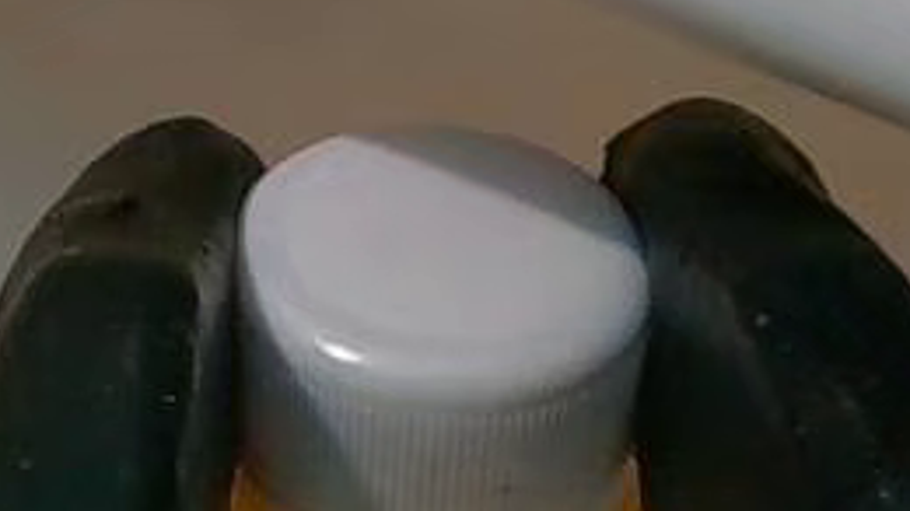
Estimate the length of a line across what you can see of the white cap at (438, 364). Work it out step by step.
True size ≈ 2.2 cm
Opposite edges: (246, 364), (638, 364)
Size in pixels = 638 − 246 = 392 px
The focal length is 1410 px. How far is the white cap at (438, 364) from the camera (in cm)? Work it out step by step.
Distance = focal length × true size ÷ size in pixels = 1410 × 2.2 ÷ 392 = 7.9 cm
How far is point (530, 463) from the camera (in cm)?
7.8
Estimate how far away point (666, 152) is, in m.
0.086
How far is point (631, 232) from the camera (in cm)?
8.6
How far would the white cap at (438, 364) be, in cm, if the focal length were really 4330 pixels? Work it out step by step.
Distance = focal length × true size ÷ size in pixels = 4330 × 2.2 ÷ 392 = 24.3 cm
